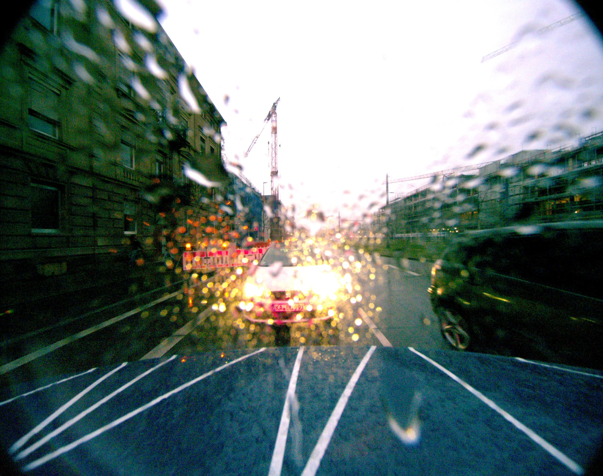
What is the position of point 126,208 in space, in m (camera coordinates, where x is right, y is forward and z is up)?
(-9.50, 11.39, 1.69)

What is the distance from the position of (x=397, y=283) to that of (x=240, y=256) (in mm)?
7713

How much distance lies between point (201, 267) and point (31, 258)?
545 cm

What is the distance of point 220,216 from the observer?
78.1 feet

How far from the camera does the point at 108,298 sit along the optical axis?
250 inches

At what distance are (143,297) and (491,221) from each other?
69657mm

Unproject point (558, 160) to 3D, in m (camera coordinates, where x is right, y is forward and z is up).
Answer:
(47.20, 39.09, 14.72)

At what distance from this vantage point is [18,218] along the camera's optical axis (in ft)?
23.0

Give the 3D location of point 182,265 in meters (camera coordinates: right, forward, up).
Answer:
(-6.22, 11.00, -1.29)

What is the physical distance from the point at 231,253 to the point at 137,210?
6270mm

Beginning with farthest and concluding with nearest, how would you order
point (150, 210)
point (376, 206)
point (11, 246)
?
point (376, 206) > point (150, 210) > point (11, 246)

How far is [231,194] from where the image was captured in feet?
83.4

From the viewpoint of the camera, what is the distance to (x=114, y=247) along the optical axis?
10.4 metres

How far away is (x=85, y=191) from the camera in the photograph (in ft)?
30.1

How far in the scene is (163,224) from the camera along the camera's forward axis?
49.9ft

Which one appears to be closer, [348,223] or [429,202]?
[348,223]

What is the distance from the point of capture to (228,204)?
2433cm

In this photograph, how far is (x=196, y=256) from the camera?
407 inches

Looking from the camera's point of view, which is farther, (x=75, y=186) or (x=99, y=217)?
(x=99, y=217)

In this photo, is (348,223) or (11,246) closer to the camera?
(11,246)

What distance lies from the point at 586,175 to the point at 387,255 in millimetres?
49695

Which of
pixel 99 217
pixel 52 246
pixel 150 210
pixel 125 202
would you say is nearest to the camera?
pixel 52 246

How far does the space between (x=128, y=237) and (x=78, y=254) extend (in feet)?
8.32
